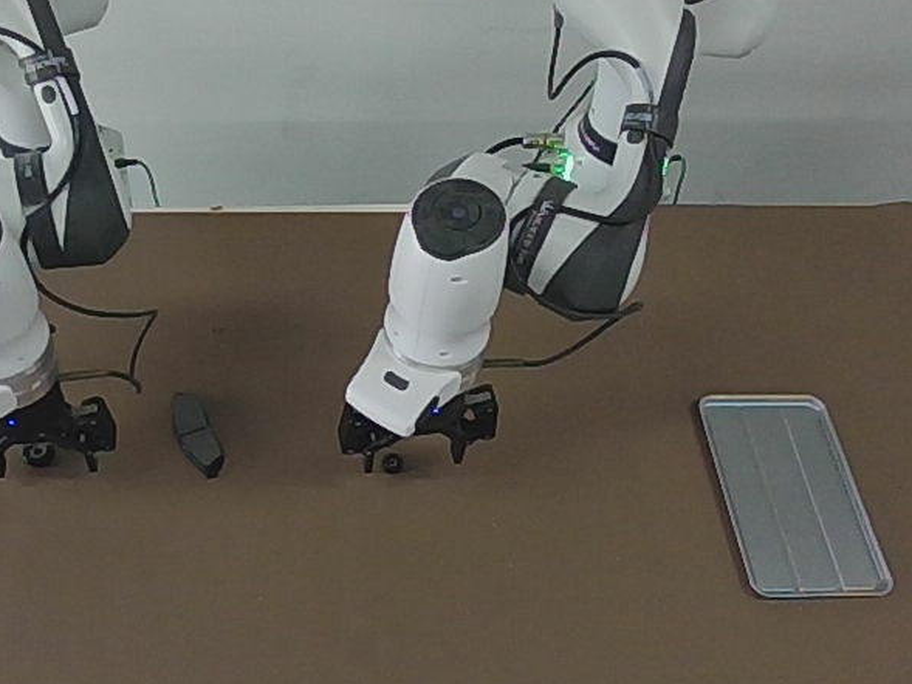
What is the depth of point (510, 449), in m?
1.036
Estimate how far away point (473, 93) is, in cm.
186.7
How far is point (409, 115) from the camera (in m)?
1.912
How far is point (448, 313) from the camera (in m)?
0.713
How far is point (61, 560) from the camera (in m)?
0.946
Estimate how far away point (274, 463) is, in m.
1.016
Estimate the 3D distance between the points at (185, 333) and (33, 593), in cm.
34.9
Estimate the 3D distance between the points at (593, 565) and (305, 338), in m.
0.415
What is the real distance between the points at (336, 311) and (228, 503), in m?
0.287
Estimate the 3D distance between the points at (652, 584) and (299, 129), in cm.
129.0
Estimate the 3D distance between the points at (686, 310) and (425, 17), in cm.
87.1
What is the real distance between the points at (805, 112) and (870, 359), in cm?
103.8
